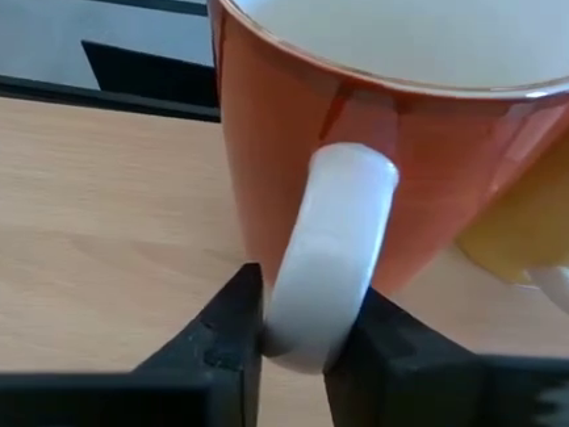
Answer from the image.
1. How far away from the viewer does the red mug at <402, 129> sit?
0.081 meters
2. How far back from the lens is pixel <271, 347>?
0.077 meters
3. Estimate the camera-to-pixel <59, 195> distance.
0.183 meters
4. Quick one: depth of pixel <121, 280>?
0.171 meters
